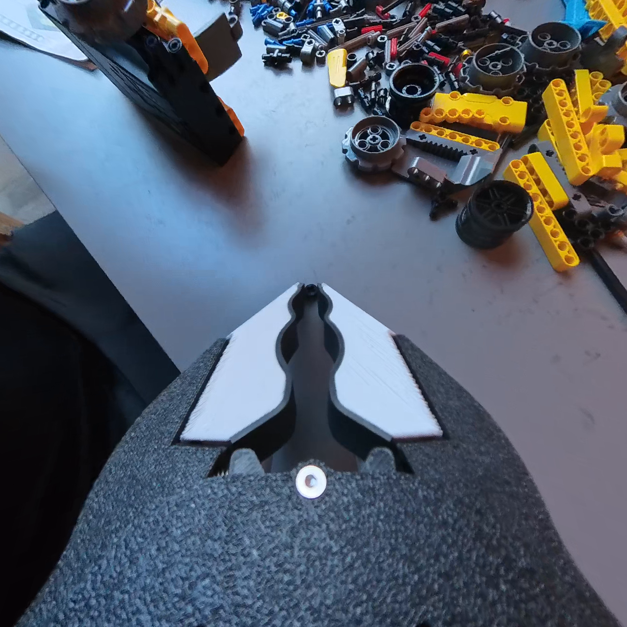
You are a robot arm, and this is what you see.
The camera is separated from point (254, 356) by 8.7cm.
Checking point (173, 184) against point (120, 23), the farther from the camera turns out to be point (173, 184).
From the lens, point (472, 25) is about 19.1cm away.
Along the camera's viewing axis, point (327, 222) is 16.6cm out.
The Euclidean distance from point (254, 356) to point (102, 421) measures 22.2cm.
